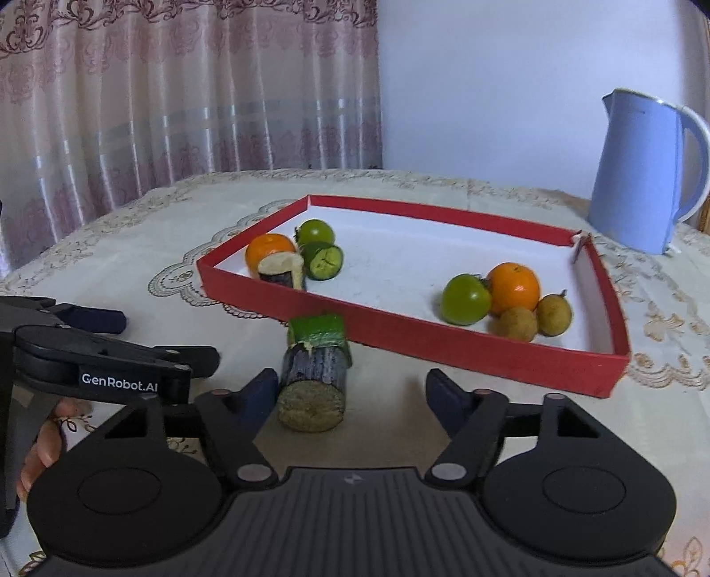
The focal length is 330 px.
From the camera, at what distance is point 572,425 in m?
0.072

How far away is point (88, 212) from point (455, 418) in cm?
89.8

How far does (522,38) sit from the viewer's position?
0.691m

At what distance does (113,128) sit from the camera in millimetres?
598

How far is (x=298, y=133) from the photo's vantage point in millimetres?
1002

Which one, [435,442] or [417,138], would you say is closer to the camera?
[435,442]

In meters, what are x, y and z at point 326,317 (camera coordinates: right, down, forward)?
(-0.014, 0.012, 0.181)

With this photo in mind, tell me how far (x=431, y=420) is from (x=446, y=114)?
114.1 centimetres

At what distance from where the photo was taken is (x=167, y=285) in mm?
278

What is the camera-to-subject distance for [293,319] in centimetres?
18.2

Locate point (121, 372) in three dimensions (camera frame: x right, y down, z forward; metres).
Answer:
(-0.090, 0.030, 0.103)

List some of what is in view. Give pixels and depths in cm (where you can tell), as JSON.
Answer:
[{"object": "red tray", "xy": [443, 350], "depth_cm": 17.9}, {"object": "blue kettle", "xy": [643, 173]}, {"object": "green fruit", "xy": [465, 298], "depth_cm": 20.3}]

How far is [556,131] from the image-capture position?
0.788 m

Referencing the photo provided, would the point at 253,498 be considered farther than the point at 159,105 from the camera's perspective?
No

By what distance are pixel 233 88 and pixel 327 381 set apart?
102.1 cm

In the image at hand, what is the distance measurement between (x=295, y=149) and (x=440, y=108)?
0.528 metres

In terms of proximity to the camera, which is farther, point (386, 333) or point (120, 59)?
point (120, 59)

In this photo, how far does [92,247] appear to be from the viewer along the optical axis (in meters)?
0.378
